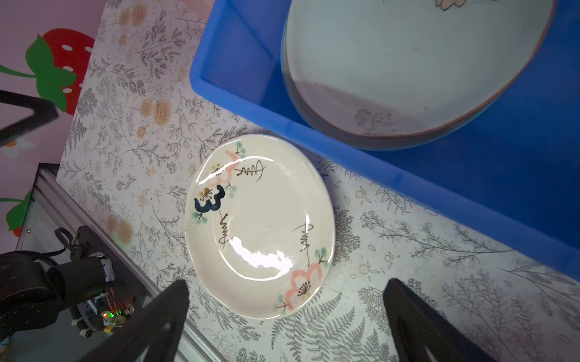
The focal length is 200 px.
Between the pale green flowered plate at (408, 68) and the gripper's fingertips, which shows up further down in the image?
The gripper's fingertips
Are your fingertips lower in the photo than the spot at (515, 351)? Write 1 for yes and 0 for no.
0
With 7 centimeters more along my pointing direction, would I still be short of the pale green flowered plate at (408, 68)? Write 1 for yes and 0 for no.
1
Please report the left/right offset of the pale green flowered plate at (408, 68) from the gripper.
Right 10.7 centimeters
